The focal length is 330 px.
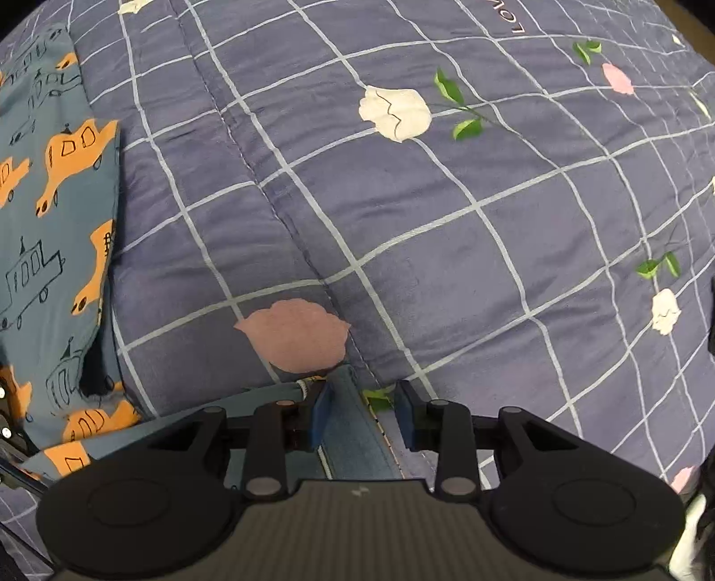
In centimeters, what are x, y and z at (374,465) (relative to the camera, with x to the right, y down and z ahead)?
(0.7, 7.8, 15.6)

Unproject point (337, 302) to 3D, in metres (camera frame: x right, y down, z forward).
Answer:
(-0.012, -0.004, 0.169)

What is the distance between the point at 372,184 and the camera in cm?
17.2

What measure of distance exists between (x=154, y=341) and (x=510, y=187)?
0.222m

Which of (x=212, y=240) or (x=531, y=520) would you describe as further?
(x=212, y=240)

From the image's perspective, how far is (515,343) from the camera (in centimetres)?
17.8

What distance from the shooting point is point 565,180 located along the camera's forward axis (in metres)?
0.178

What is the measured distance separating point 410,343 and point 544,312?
0.287 ft

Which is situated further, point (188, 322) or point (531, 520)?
point (188, 322)

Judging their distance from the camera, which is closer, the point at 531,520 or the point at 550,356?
the point at 531,520

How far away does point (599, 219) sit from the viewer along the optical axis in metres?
0.182

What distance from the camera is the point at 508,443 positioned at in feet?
0.232

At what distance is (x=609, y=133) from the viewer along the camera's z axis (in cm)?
18.7

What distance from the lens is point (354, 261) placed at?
169 mm

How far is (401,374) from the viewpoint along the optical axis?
0.172 meters

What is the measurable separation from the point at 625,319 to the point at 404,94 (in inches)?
8.92

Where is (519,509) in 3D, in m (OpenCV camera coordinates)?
(0.027, 0.034, 0.045)

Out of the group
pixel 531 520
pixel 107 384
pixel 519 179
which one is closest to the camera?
pixel 531 520

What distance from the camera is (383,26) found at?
0.181 metres

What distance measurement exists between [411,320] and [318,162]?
102 millimetres

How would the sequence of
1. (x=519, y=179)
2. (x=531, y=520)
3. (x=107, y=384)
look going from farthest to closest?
(x=519, y=179) → (x=107, y=384) → (x=531, y=520)

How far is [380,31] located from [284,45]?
0.072 metres

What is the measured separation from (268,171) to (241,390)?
121 millimetres
